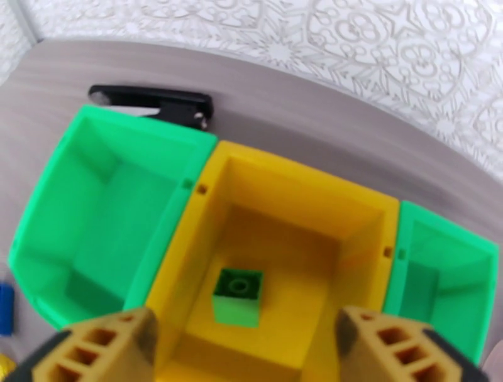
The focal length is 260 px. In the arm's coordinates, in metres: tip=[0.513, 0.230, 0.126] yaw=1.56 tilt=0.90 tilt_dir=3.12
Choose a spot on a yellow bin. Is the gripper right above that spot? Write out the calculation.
Yellow bin: at (302, 173)
Spot straight below the gripper: (252, 314)
Gap right in the picture ≈ 0.029 m
Gap up in the picture ≈ 0.079 m
Picture right, in the arm's axes = (cos(yaw), sin(yaw)) = (cos(1.56), sin(1.56)) = (0.011, 1.000)
Picture up, in the arm's axes = (-sin(yaw), cos(yaw)) = (-1.000, 0.011)
Move = gap right * picture right + gap up * picture up = 0.029 * (0.011, 1.000) + 0.079 * (-1.000, 0.011) = (-0.079, 0.030) m
New position = tip + move = (0.513, 0.230) + (-0.079, 0.030) = (0.434, 0.260) m
Distance to move = sqrt((-0.079)^2 + 0.030^2) = 0.085 m
Lined up (within 0.02 m)? 0.085 >= 0.02, so no
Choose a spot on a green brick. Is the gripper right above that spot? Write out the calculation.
Green brick: at (236, 295)
Spot straight below the gripper: (252, 314)
Gap right in the picture ≈ -0.010 m
Gap up in the picture ≈ 0.013 m
Picture right, in the arm's axes = (cos(yaw), sin(yaw)) = (cos(1.56), sin(1.56)) = (0.011, 1.000)
Picture up, in the arm's axes = (-sin(yaw), cos(yaw)) = (-1.000, 0.011)
Move = gap right * picture right + gap up * picture up = -0.010 * (0.011, 1.000) + 0.013 * (-1.000, 0.011) = (-0.013, -0.010) m
New position = tip + move = (0.513, 0.230) + (-0.013, -0.010) = (0.500, 0.220) m
Distance to move = sqrt((-0.013)^2 + (-0.010)^2) = 0.016 m
Lined up (within 0.02 m)? 0.016 < 0.02, so yes
